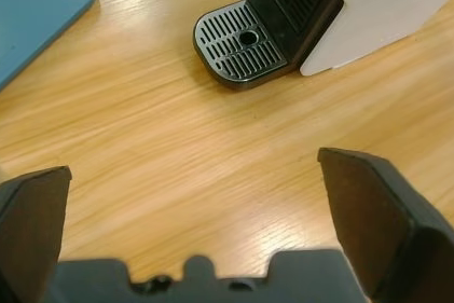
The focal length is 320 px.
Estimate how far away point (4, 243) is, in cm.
7.7
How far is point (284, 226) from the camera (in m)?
0.297
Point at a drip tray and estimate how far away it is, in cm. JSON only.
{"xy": [236, 46], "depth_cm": 31.3}
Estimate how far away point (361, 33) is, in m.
0.303
